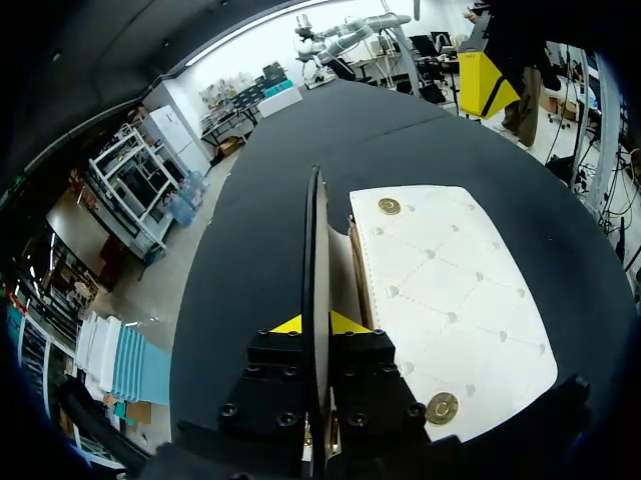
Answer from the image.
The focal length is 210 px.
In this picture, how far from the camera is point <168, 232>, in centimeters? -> Its depth is about 297.4 centimeters.
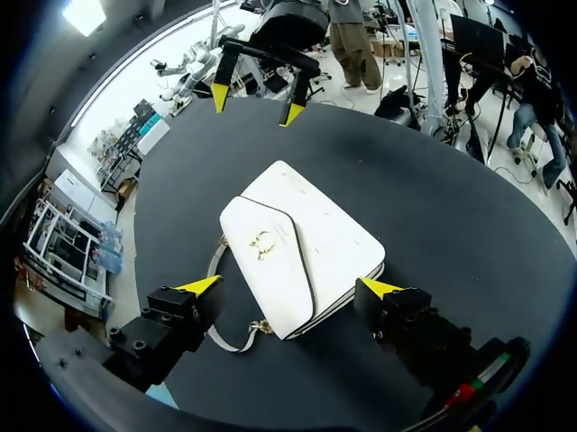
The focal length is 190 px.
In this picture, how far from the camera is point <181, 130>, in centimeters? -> Its depth is about 91.7 centimeters.
